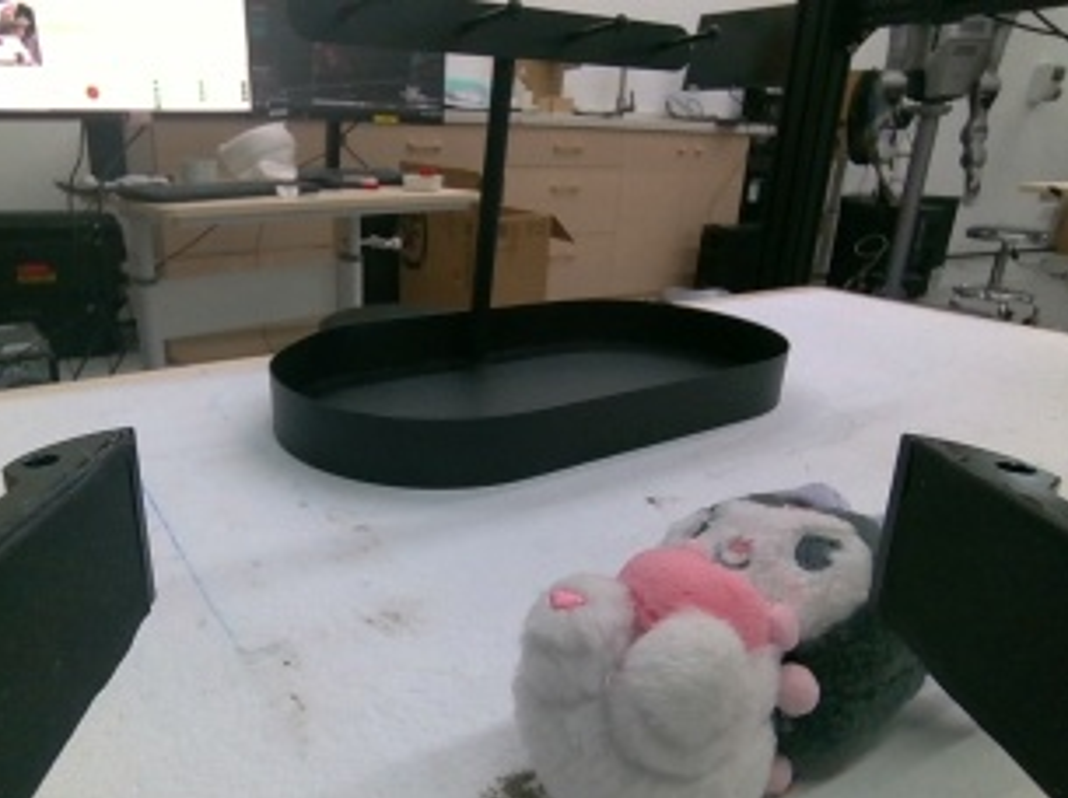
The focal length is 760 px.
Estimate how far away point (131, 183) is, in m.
1.607
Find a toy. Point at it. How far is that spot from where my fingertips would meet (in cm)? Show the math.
Where the fingertips would meet: pixel (499, 470), depth ≈ 11.4 cm
Toy: pixel (716, 673), depth ≈ 12.9 cm
Forward = object depth - fingertip depth = 12.9 - 11.4 = 1.5 cm
Right of the fingertips ≈ 3.8 cm
Down from the fingertips ≈ 3.6 cm
Total distance = √(forward² + right² + down²) = √(1.5² + 3.8² + 3.6²) = 5.4 cm
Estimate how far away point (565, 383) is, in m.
0.434
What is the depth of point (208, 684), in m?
0.196
